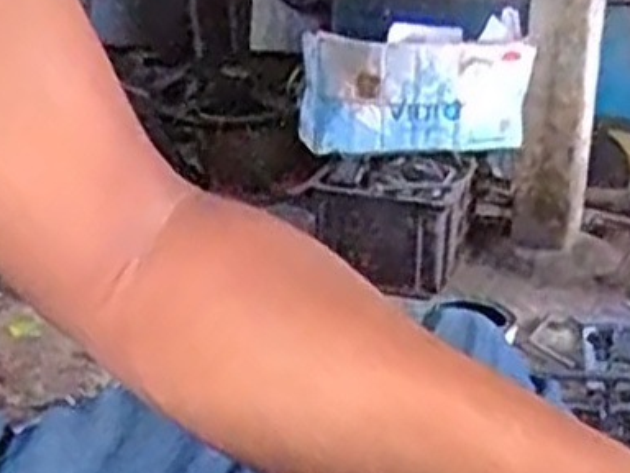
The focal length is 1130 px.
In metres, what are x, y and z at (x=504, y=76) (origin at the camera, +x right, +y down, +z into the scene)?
(0.296, -0.250, 1.747)

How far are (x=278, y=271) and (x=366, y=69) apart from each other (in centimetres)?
137.8

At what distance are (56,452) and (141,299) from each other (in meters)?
0.17

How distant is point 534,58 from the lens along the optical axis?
1745 mm

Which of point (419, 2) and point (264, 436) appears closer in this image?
point (264, 436)

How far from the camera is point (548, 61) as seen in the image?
1738 mm

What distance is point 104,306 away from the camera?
40.5 cm

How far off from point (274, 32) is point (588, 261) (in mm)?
1032

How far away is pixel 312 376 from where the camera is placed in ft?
1.20

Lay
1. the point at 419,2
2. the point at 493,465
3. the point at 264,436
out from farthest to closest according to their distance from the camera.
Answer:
the point at 419,2 → the point at 264,436 → the point at 493,465

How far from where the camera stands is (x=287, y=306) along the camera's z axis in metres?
0.38

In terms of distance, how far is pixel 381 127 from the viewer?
1735mm

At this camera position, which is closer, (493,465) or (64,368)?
(493,465)

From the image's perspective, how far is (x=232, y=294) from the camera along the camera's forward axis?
1.288 feet

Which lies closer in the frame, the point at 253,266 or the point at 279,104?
the point at 253,266

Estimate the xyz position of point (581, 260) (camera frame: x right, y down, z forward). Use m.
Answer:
(0.447, 0.040, 1.865)

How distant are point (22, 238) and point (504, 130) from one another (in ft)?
4.63

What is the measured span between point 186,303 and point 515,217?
153.7cm

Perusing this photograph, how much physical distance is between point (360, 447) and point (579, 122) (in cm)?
144.9

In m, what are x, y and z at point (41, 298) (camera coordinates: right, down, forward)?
(-0.098, 0.022, 0.413)

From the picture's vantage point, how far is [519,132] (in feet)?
5.72

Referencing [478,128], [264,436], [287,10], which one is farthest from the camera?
[287,10]

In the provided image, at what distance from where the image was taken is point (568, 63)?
170.3 cm
